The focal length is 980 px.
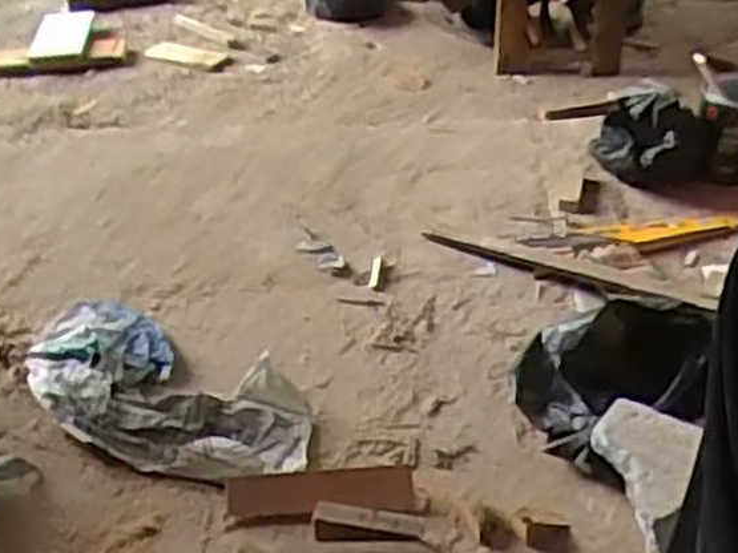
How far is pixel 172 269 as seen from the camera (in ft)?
4.018

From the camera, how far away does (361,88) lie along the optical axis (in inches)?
66.09

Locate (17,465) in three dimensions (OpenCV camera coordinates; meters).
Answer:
(-0.345, 0.186, 0.946)

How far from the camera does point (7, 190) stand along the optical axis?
1.363 meters

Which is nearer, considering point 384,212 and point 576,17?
point 384,212

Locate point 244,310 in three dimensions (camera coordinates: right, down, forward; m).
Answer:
(-0.149, 0.040, 1.155)

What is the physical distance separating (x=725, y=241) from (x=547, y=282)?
0.259 metres

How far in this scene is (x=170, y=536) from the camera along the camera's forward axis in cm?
88.4

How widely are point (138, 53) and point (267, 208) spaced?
633 millimetres

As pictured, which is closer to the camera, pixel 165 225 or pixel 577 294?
pixel 577 294

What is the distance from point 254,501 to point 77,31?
1.279 meters

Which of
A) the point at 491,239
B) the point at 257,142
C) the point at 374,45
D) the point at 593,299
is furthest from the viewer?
the point at 374,45

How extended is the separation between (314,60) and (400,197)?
1.739ft

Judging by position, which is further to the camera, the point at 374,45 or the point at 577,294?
the point at 374,45

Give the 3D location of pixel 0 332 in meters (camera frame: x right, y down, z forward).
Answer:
(-0.428, 0.066, 1.117)

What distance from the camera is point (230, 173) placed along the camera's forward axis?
1.416 m

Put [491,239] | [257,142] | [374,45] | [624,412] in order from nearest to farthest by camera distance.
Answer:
[624,412]
[491,239]
[257,142]
[374,45]

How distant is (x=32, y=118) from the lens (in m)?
1.654

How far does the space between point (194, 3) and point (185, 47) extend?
0.227 m

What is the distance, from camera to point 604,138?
136.4 cm

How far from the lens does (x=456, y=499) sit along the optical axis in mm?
905

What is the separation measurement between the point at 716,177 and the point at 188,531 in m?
0.902

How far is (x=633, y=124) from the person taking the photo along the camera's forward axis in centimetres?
131.6
